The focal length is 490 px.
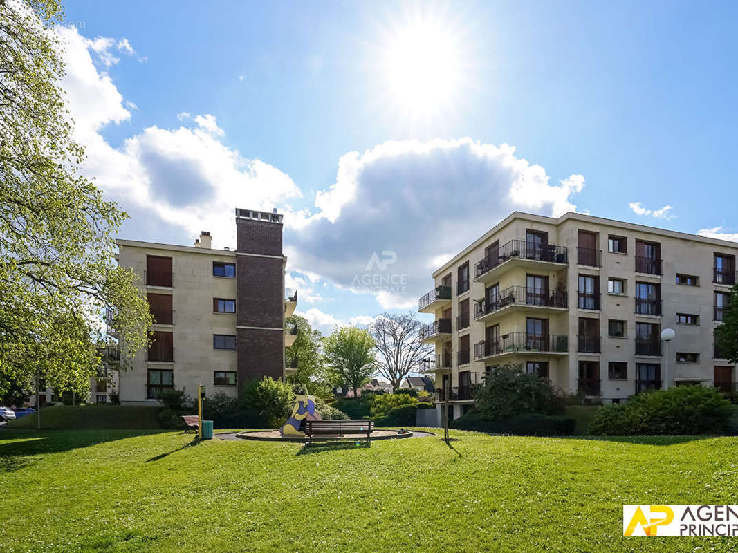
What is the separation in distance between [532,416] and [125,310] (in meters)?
18.1

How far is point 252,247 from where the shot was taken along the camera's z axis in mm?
35400

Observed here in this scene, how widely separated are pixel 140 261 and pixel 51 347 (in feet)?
73.0

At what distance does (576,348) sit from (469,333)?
928cm

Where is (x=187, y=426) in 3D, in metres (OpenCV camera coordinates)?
(-9.81, 8.13, 26.52)

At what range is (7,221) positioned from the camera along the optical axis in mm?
11446

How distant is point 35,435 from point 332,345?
133ft

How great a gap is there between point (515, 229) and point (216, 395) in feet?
71.3

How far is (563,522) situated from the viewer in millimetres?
7461

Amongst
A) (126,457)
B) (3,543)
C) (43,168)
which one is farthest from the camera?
(126,457)

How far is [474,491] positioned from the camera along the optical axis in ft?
30.3

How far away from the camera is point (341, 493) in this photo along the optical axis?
10.0 metres

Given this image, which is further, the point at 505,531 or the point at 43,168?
the point at 43,168

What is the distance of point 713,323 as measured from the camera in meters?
32.8

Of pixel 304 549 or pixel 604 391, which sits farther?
pixel 604 391

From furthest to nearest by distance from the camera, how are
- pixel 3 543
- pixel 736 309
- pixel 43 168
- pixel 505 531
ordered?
pixel 736 309 → pixel 43 168 → pixel 3 543 → pixel 505 531

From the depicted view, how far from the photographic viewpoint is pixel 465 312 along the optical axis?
38.5 metres

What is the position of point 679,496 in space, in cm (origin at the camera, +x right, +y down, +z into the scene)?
(504, 358, 778)

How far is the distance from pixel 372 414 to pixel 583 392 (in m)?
18.4

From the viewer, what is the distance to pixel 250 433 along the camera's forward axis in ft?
68.5

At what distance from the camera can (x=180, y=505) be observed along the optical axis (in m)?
10.2

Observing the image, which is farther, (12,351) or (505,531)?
(12,351)

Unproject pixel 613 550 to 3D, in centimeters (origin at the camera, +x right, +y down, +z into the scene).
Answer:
(337, 377, 661)
